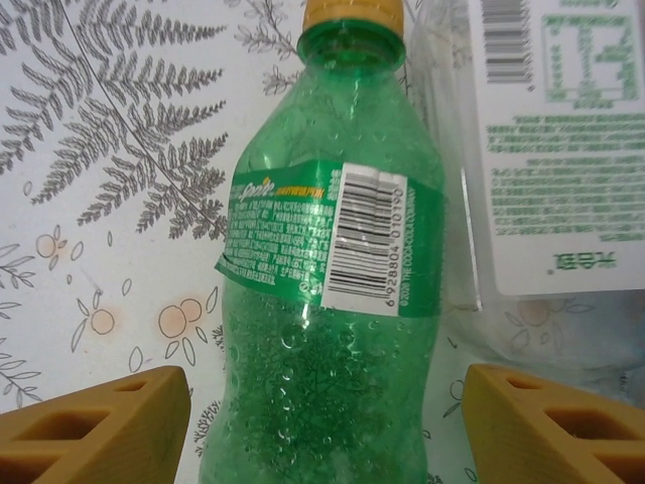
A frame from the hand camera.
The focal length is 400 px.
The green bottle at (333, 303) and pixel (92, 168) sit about 11.4 centimeters from each other.
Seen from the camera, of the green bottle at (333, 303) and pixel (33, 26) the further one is pixel (33, 26).
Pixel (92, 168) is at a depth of 14.4 centimeters.
